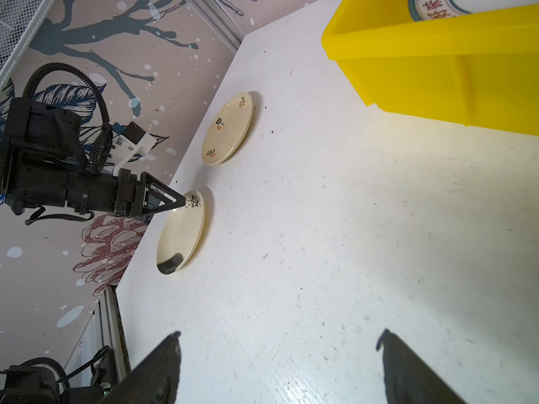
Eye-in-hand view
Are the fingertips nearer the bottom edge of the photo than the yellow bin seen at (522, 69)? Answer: Yes.
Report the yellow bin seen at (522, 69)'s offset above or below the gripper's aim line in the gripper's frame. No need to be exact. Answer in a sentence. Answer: It's 9 centimeters up in the gripper's frame.
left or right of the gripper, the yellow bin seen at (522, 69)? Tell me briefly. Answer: Right, no doubt.
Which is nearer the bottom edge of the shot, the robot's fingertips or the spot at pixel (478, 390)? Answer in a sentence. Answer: The spot at pixel (478, 390) is nearer the bottom of the shot than the robot's fingertips.
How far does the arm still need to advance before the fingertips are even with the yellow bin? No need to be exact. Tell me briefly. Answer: Close to 8 centimeters.
